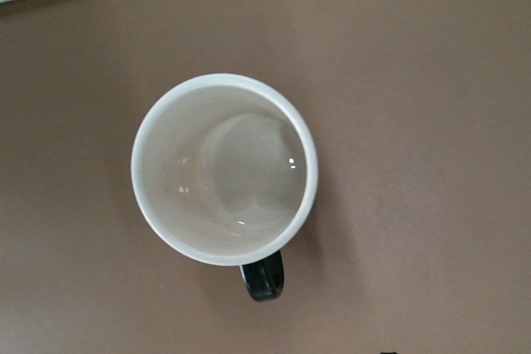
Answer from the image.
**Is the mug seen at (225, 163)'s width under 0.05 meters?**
No

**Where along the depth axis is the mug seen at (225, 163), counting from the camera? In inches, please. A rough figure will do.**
11 inches.

